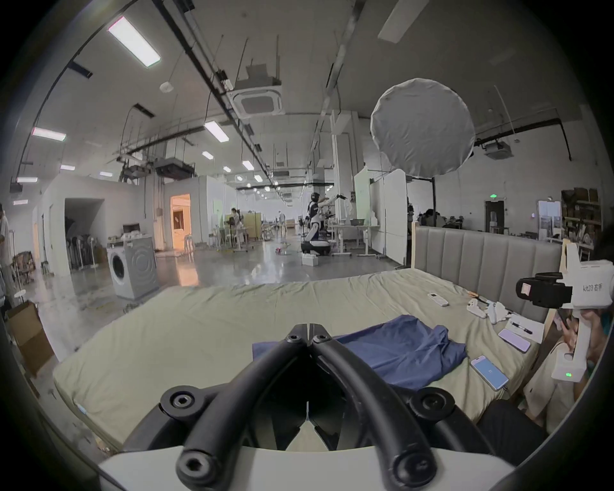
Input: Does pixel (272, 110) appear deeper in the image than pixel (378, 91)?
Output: nope
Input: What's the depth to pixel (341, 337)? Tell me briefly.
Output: Pixel (341, 337) is at a depth of 0.57 m.
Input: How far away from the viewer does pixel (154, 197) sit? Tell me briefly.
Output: The range from the camera to pixel (154, 197) is 5.56 m.
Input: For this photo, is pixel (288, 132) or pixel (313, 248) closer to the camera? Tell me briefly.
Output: Comparing how far pixel (288, 132) and pixel (313, 248) are from the camera, the nearer is pixel (313, 248).
